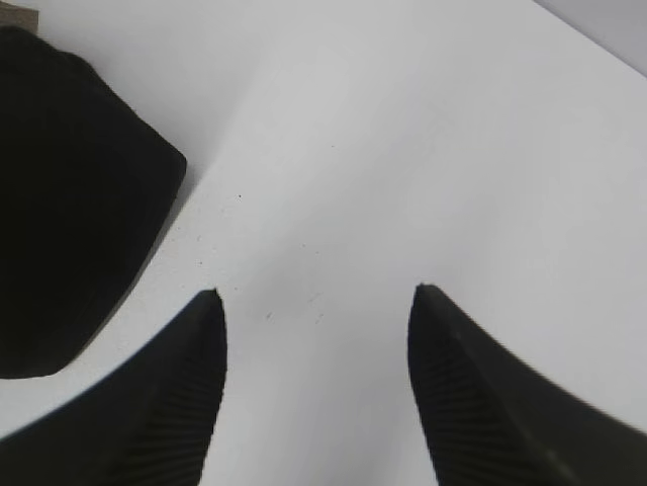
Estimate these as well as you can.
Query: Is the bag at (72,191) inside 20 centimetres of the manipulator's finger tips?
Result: yep
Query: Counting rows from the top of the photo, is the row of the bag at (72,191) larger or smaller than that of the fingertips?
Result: smaller
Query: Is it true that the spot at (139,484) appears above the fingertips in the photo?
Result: nope
